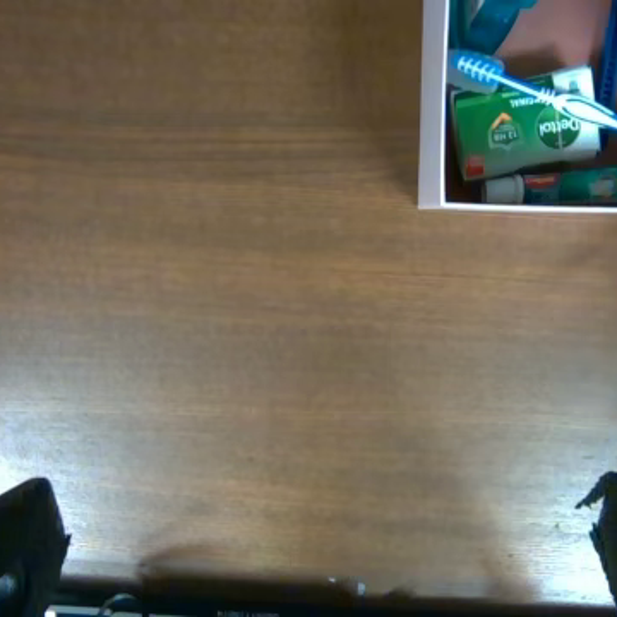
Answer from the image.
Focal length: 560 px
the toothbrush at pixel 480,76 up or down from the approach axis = up
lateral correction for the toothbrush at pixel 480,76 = right
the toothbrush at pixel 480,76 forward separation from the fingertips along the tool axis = 0.281 m
